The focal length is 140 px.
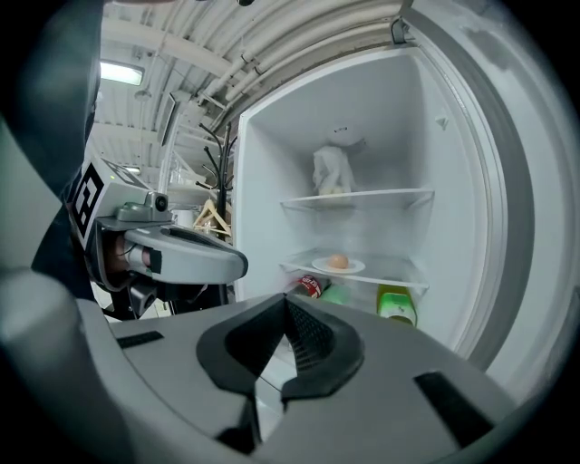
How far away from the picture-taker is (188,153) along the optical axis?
1.04m

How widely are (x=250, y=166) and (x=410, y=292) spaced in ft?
1.90

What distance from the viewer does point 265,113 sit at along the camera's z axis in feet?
0.98

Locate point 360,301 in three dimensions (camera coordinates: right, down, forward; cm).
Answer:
(30.4, 31.3, 51.8)

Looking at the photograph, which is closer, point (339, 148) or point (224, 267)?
point (224, 267)

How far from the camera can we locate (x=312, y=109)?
0.913 feet

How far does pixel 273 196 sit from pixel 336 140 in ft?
0.91

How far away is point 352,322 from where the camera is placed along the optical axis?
0.07 meters

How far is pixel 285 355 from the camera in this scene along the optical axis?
36.2 centimetres

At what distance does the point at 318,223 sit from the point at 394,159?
0.44 m

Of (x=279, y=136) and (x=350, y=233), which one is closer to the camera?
(x=279, y=136)

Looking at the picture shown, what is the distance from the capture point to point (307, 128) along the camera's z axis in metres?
0.35

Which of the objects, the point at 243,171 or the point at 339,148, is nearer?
the point at 243,171

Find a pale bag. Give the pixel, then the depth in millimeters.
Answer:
[333,170], 426 millimeters

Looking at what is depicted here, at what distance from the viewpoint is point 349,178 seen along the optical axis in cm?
43.0

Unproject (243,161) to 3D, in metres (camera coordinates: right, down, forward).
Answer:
(-0.124, -0.179, 0.330)

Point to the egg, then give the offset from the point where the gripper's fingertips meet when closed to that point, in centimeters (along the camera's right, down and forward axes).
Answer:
(339, 262), offset (14.4, 3.9, 25.7)

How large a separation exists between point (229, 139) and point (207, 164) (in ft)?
3.23

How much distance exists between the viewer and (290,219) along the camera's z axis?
0.49m
